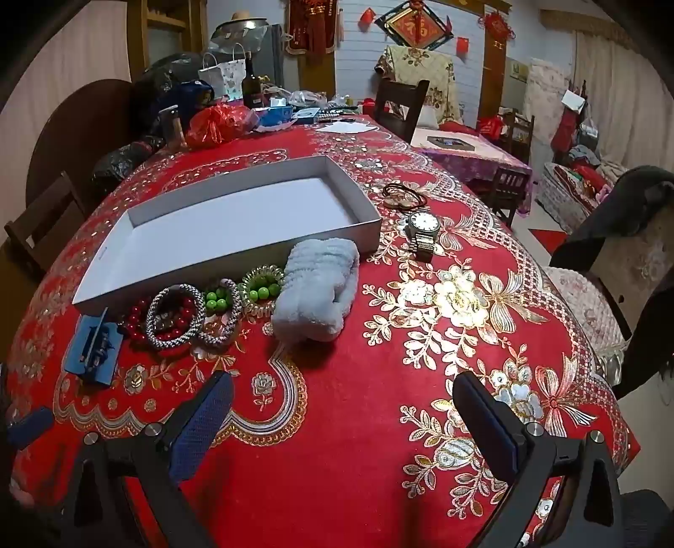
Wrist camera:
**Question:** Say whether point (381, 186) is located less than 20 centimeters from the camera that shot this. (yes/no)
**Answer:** No.

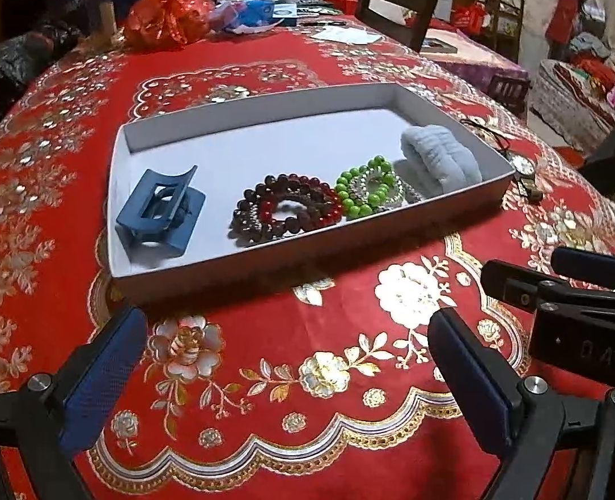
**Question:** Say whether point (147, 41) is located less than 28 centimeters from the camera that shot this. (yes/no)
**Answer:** No.

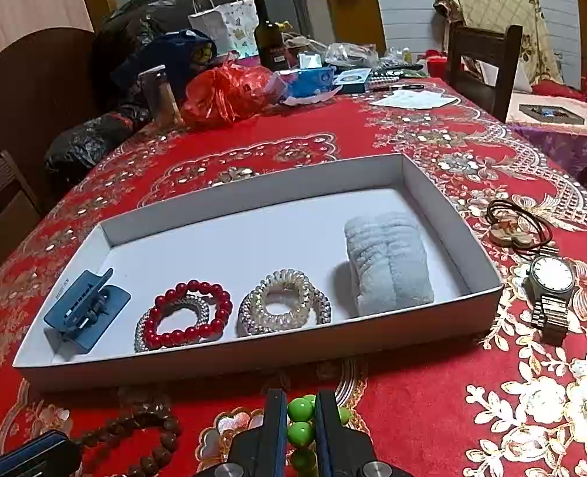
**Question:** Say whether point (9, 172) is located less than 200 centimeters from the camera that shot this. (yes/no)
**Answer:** Yes.

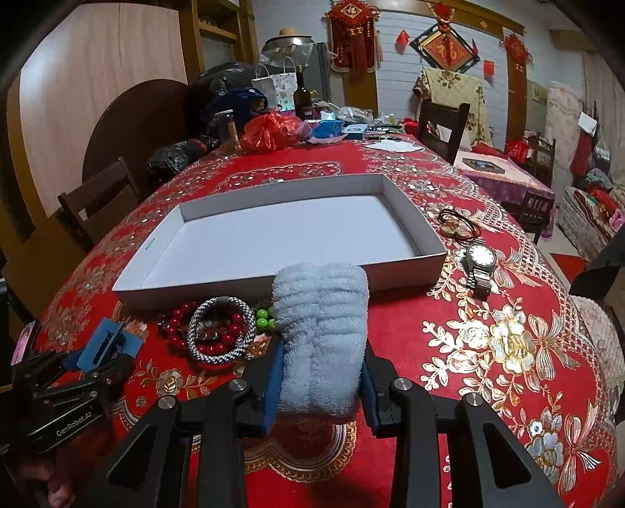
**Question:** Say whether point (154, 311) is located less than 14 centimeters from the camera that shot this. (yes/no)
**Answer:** No.

